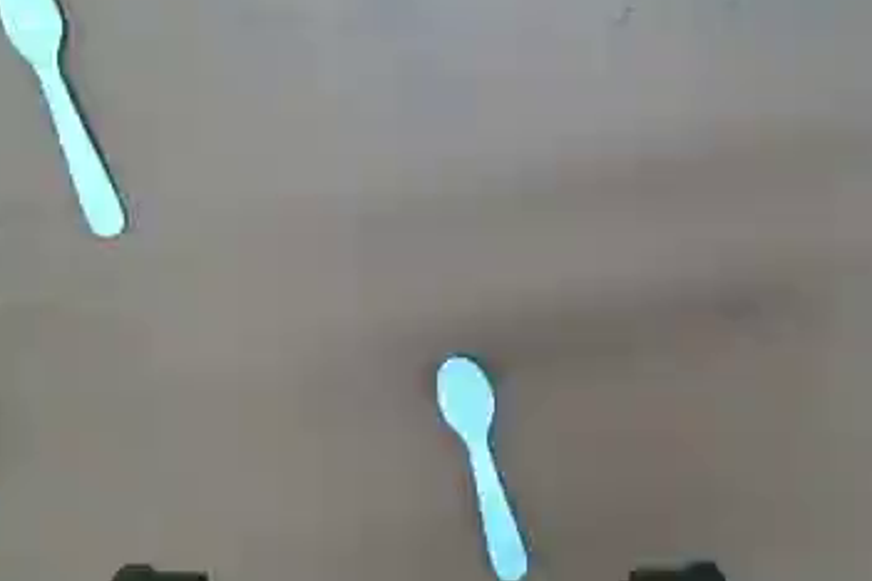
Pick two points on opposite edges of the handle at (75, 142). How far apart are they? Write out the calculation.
True size ~ 10.3 cm
Edges: (46, 67), (113, 236)
Size in pixels = sqrt((113 - 46)**2 + (236 - 67)**2) = 182 px
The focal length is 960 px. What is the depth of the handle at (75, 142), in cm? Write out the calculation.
Depth = focal length * true size / size in pixels = 960 * 10.3 / 182 = 54.3 cm
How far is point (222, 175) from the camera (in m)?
0.56
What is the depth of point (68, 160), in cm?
56.1
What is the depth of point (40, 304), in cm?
58.5
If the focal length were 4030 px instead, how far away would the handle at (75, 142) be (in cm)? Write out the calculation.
Depth = focal length * true size / size in pixels = 4030 * 10.3 / 182 = 228.1 cm
